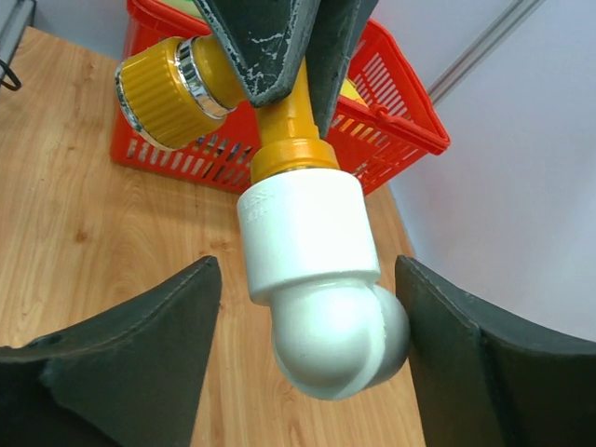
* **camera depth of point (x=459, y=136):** 805 millimetres
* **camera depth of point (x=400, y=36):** 757 millimetres
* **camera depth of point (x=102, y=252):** 450 millimetres
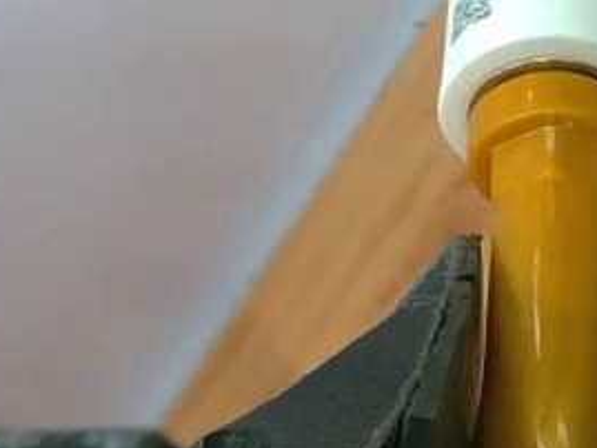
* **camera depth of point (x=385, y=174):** 653 millimetres
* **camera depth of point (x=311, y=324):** 649 millimetres
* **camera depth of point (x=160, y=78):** 670 millimetres
